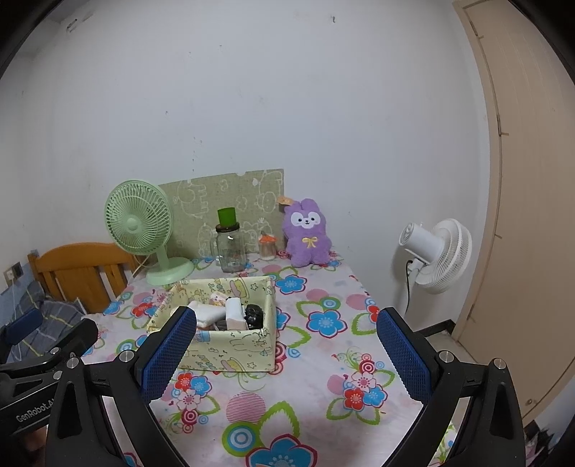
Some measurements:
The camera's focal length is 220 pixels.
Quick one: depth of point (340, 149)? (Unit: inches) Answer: About 27 inches
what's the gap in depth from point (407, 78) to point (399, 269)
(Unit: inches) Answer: About 12 inches
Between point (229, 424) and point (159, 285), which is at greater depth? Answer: Point (159, 285)
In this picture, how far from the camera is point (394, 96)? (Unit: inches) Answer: About 24 inches
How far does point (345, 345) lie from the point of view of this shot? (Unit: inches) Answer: About 14 inches
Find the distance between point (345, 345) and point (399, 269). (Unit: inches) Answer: About 26 inches
